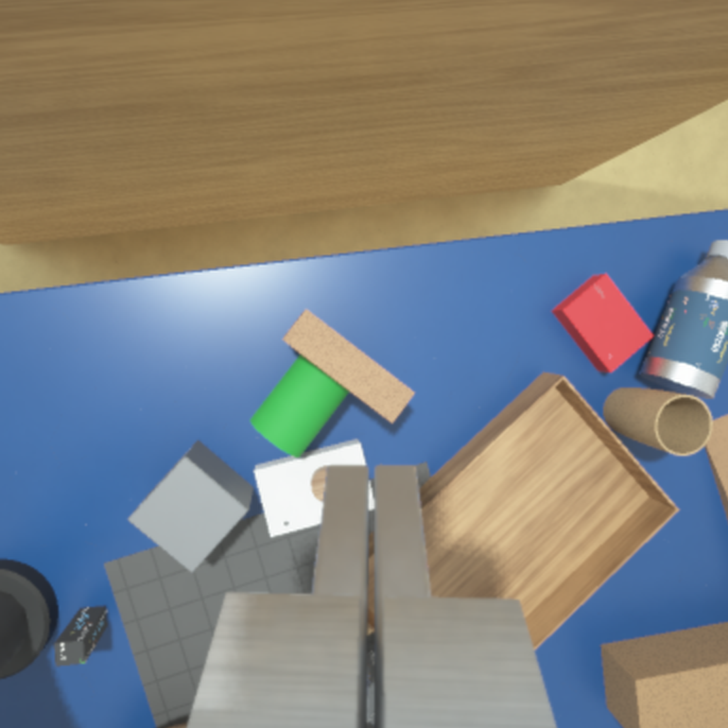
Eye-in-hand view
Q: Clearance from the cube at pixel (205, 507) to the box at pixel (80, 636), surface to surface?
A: 0.091 m.
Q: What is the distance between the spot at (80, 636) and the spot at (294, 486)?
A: 0.190 m.
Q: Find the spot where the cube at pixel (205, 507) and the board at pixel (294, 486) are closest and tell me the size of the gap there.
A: 0.006 m.
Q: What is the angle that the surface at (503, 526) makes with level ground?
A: 0 deg.
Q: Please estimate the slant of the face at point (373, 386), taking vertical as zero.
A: 90 deg.
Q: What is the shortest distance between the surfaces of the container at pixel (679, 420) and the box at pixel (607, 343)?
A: 0.023 m.
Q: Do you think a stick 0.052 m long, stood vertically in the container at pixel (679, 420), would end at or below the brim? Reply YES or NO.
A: YES.
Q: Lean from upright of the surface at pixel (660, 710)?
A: 90 deg.
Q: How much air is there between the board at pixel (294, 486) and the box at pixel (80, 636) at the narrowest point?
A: 0.149 m.
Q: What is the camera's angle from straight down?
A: 8 deg.
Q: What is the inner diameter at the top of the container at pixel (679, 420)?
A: 0.044 m.
